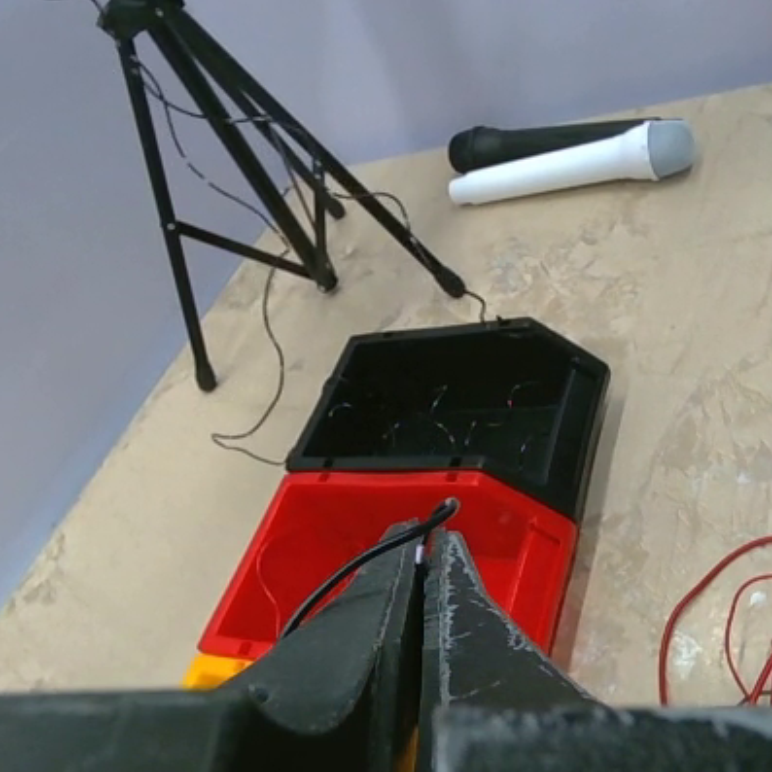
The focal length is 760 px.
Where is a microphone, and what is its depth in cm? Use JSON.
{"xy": [660, 148], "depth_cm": 63.1}
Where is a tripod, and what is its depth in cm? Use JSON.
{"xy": [146, 2], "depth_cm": 52.6}
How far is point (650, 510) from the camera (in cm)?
45.1
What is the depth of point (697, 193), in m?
0.63
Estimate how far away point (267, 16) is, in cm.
84.1
